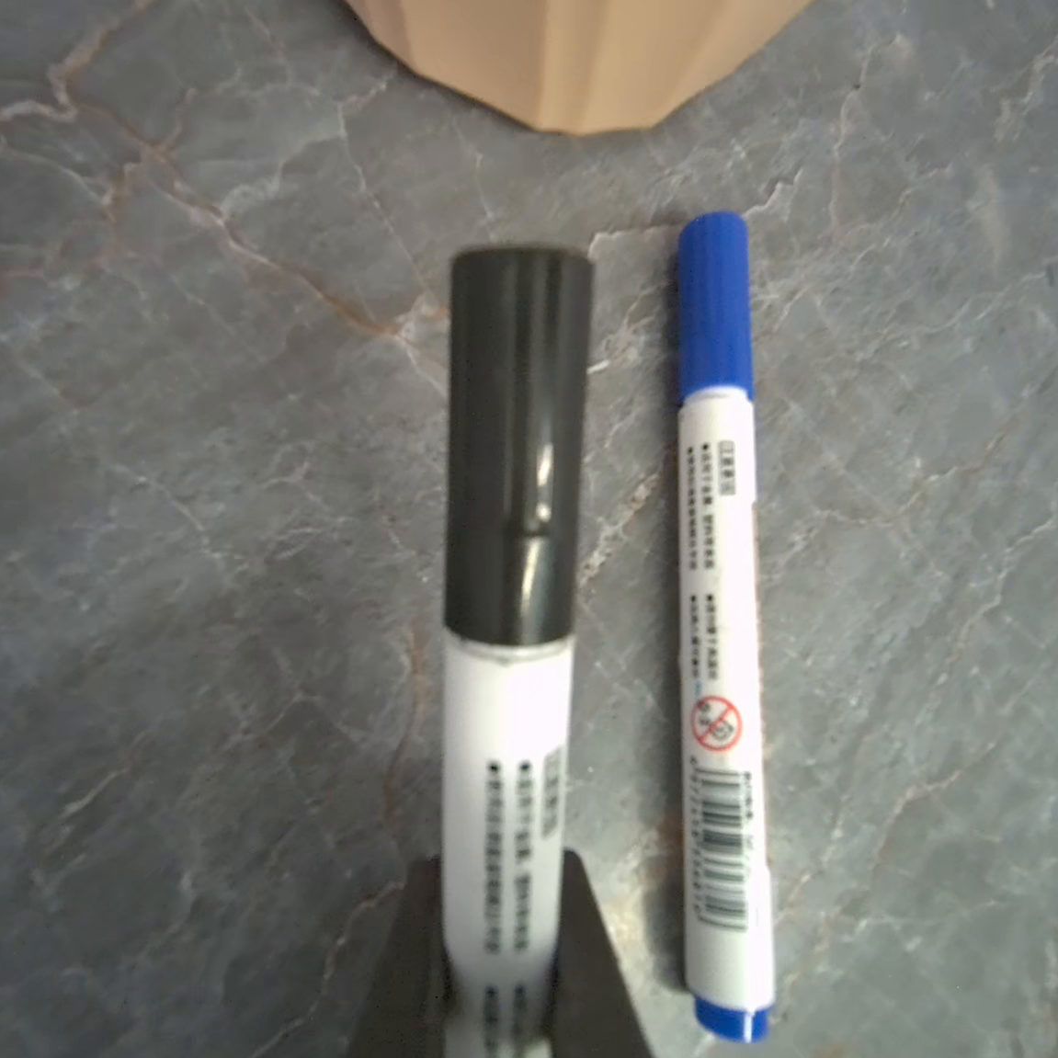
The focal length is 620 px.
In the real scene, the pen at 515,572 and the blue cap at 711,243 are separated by 0.096 m, point to point.
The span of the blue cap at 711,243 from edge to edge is 0.013 m.
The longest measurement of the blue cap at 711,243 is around 0.033 m.
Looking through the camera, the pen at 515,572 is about 0.057 m away.
